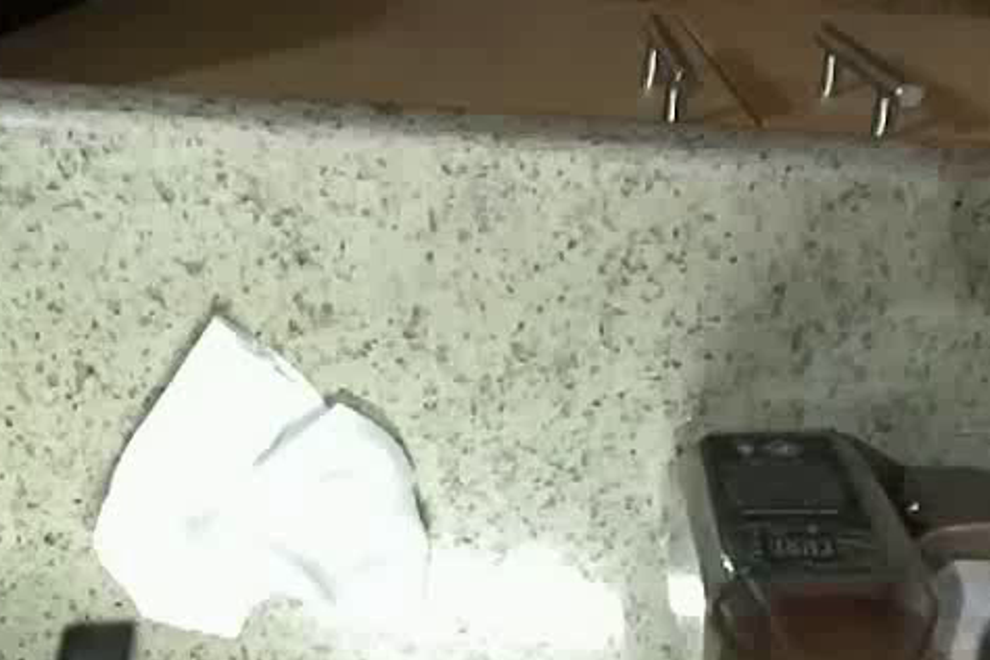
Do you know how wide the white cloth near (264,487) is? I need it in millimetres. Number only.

123

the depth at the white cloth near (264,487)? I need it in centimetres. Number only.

56

